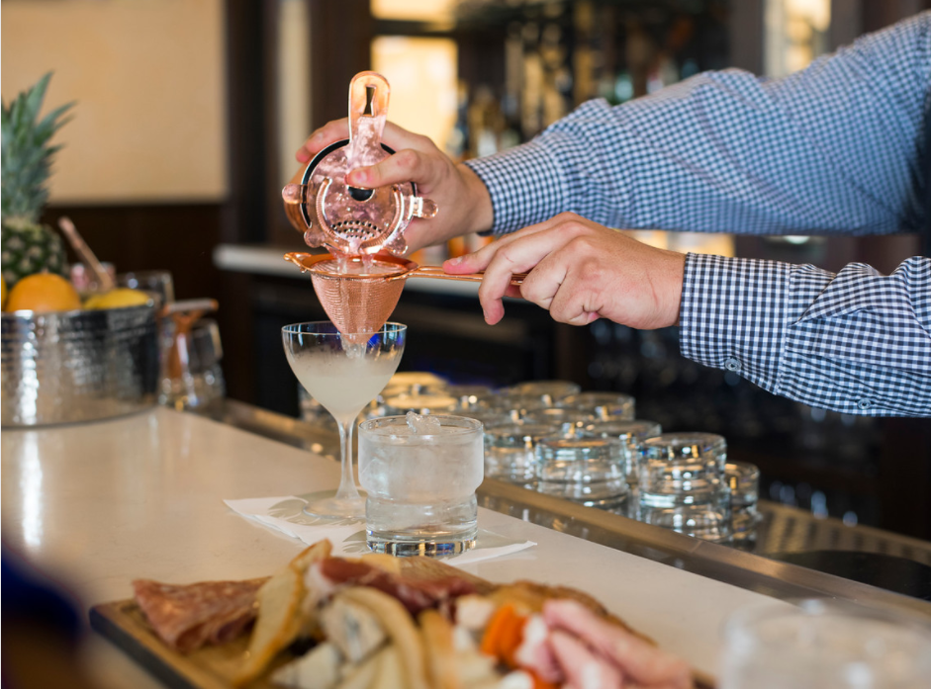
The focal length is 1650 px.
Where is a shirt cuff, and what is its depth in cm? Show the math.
Location: (736, 315)
Edge pixels: (709, 255), (771, 391)
Span in pixels = sqrt((771 - 709)^2 + (391 - 255)^2) = 149 px
Physical span ≈ 11.0 cm
Depth = focal length * physical span / span in pixels = 1650 * 11.0 / 149 = 121.8 cm
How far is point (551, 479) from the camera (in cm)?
122.5
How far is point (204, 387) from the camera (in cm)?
162.3
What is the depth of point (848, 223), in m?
1.732
